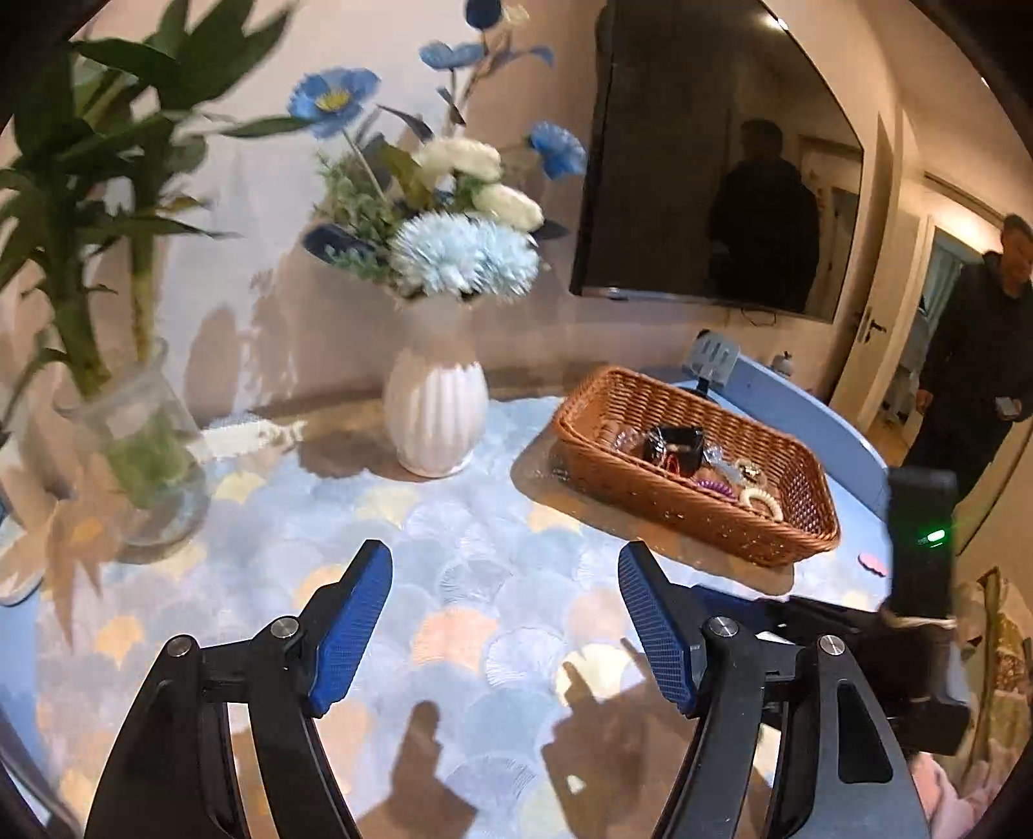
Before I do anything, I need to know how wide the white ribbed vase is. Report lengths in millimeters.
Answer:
86 mm
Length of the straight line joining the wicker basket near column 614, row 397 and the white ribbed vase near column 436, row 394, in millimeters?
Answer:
243 mm
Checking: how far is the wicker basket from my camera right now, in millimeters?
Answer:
466 mm
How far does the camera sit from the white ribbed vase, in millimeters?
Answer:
309 mm
